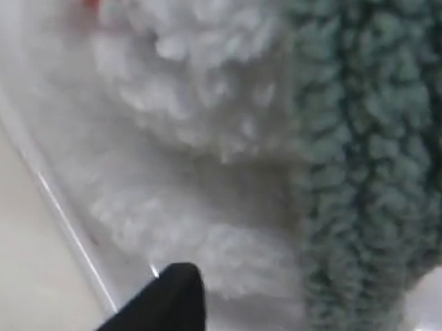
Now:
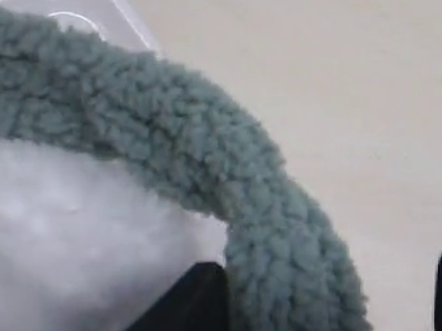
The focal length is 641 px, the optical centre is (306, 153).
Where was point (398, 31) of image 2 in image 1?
out of view
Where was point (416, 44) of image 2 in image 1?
out of view
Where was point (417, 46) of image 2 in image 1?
out of view
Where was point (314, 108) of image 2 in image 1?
out of view
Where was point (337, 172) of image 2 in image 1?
out of view
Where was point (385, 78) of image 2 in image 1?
out of view
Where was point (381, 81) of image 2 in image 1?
out of view
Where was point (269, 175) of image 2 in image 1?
moved
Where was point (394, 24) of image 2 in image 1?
out of view
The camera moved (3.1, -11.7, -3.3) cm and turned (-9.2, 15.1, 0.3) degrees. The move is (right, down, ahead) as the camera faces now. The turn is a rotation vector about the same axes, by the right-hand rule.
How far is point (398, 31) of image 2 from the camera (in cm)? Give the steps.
Same point in image 1: out of view, so can't triangulate
Depth by eye ~ 37.4 cm
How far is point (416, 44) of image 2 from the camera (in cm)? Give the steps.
Same point in image 1: out of view, so can't triangulate
Depth by eye ~ 37.6 cm
